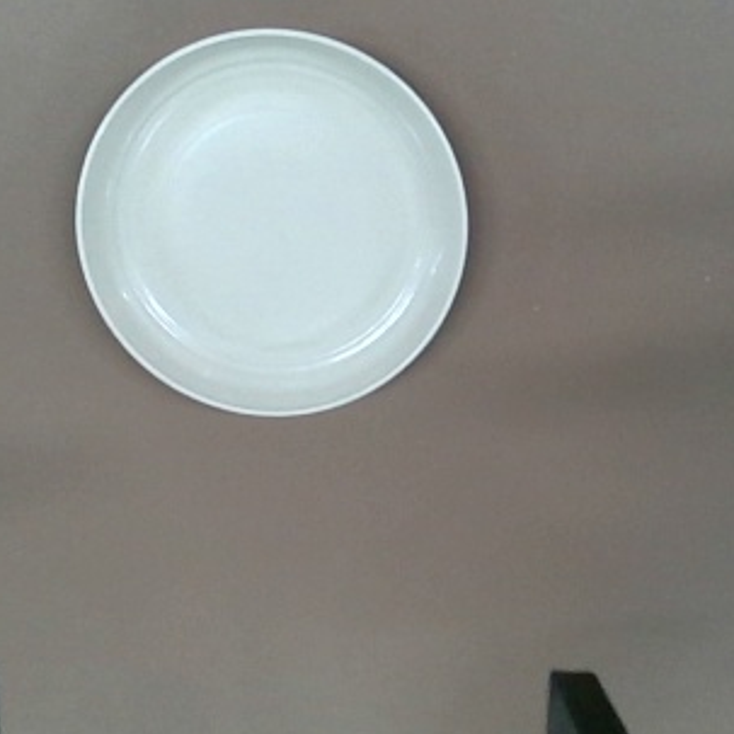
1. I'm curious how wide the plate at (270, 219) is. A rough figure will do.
20 centimetres.
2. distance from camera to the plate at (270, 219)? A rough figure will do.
49 centimetres.
